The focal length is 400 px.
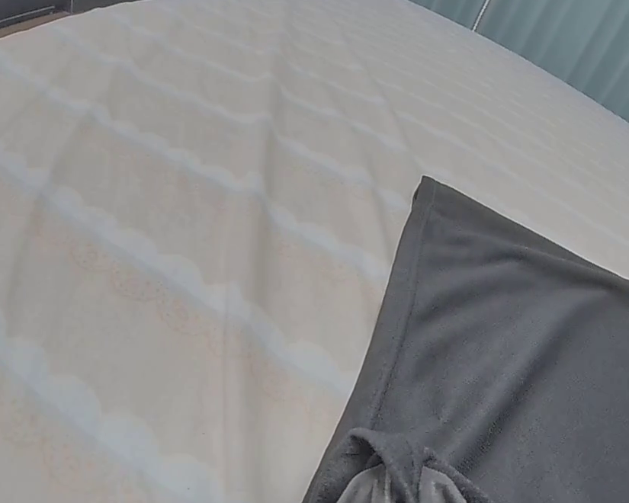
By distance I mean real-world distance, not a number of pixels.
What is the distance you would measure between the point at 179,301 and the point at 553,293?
240mm

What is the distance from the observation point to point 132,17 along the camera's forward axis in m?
0.427

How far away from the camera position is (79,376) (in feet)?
0.483

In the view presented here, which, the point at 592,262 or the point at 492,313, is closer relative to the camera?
the point at 492,313

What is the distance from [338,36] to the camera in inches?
22.25

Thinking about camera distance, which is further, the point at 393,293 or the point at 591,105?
the point at 591,105

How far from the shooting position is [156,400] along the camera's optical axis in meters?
0.149

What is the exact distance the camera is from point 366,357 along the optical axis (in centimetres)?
18.5

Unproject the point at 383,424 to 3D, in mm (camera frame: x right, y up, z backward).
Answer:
(28, -75, -160)

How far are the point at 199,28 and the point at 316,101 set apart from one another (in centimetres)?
20.7

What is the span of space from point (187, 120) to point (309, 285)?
173mm

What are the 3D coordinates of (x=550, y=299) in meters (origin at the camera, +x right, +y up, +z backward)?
(0.161, -0.033, -0.238)

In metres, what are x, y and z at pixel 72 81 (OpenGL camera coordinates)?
(-0.205, 0.139, -0.298)

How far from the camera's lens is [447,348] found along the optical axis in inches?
7.72

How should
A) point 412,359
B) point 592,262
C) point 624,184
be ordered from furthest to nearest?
point 624,184, point 592,262, point 412,359

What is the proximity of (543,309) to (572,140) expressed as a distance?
485 mm

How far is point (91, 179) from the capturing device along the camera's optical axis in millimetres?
226

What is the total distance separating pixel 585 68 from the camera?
1181 millimetres

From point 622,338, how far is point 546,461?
137mm

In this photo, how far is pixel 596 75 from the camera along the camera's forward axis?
1175 mm

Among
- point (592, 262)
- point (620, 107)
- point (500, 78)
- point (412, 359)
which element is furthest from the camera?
point (620, 107)

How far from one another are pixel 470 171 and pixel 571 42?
1320mm

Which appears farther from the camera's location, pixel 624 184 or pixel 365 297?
pixel 624 184
